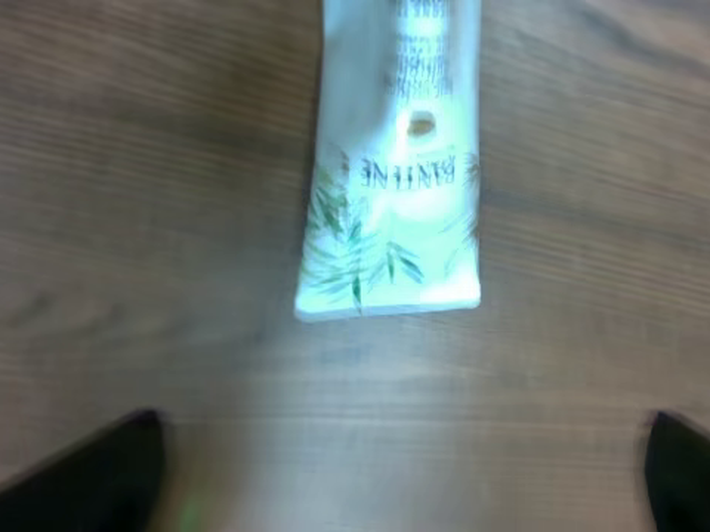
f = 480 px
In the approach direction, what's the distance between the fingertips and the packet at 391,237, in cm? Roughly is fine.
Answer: The forward distance from the fingertips along the tool axis to the packet at 391,237 is 8 cm.
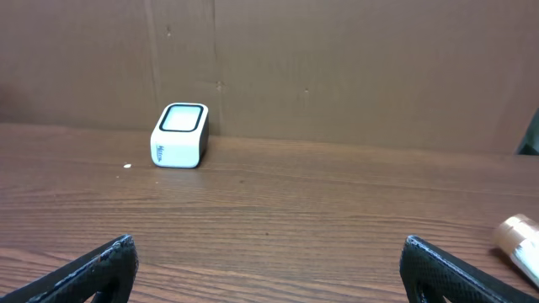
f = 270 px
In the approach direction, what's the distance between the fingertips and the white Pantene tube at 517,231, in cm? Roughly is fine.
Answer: The forward distance from the fingertips along the tool axis to the white Pantene tube at 517,231 is 17 cm.
